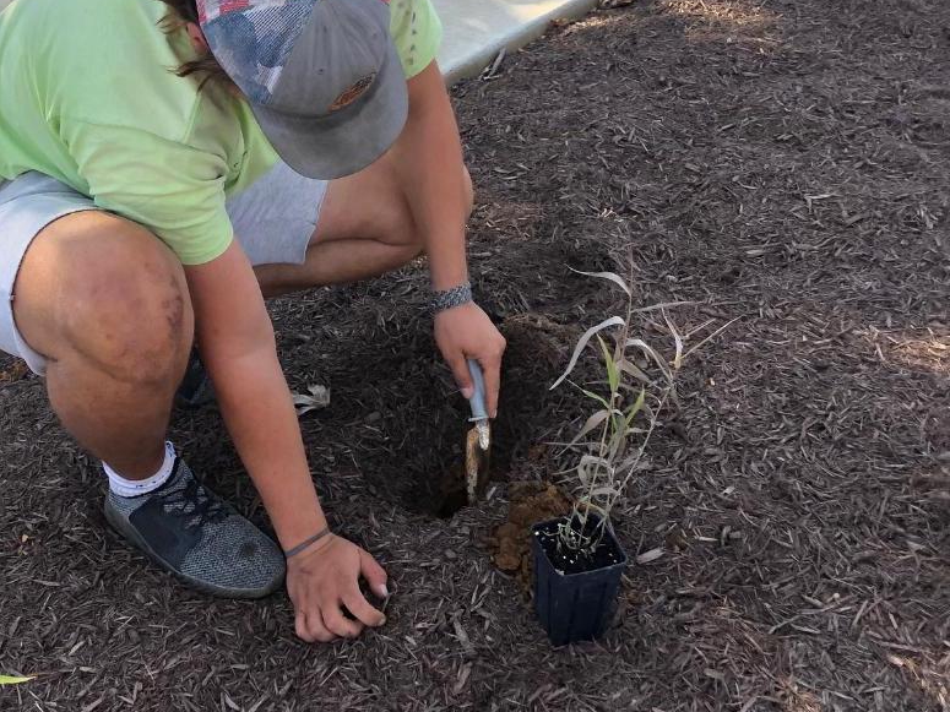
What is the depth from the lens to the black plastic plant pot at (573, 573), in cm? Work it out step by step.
Opposite edges: (578, 516), (578, 643)
Actual size parallel to the image plane ~ 18.7 cm
Size in the image = 643 - 516 = 127 px
Focal length ~ 1310 px
Distance from the camera = focal length * actual size / size in the image = 1310 * 18.7 / 127 = 192.9 cm
